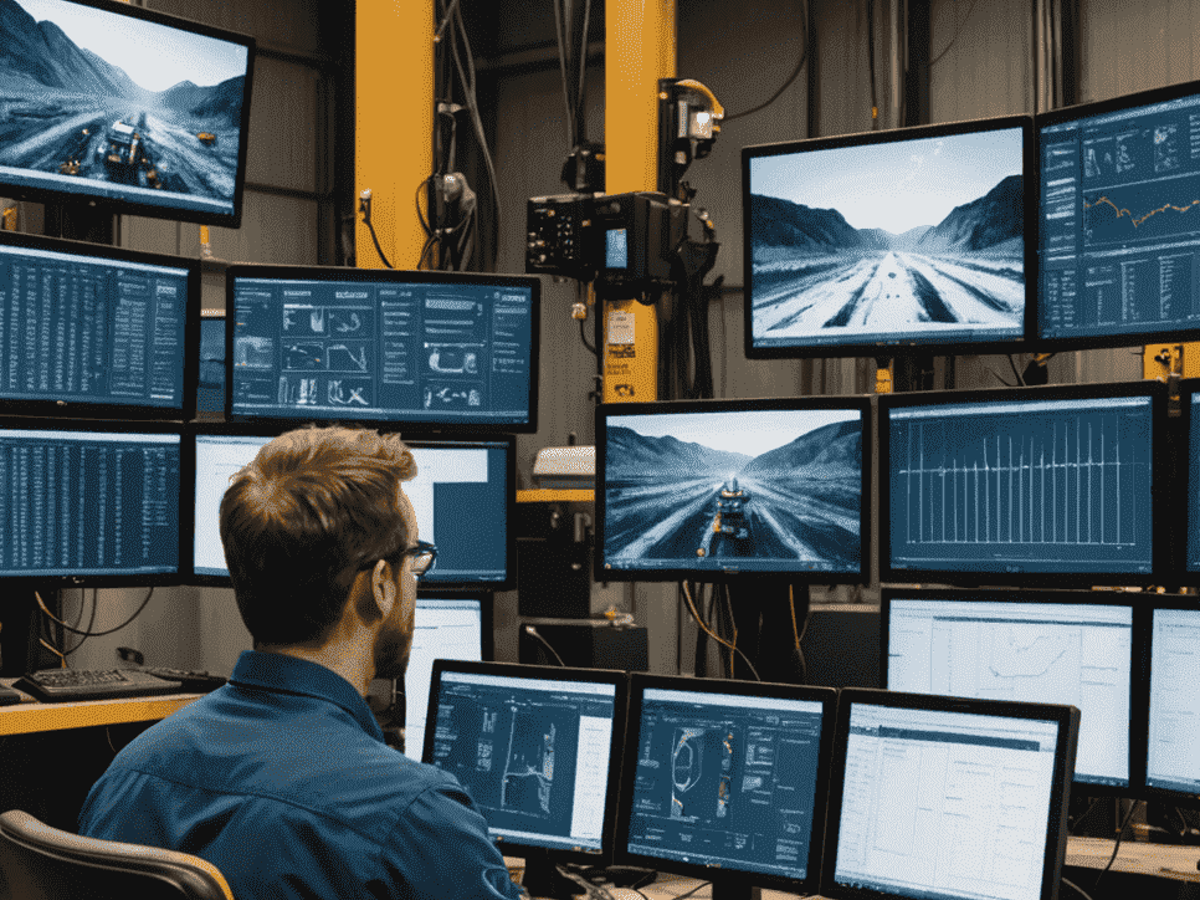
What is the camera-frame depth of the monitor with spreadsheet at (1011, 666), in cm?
217.4
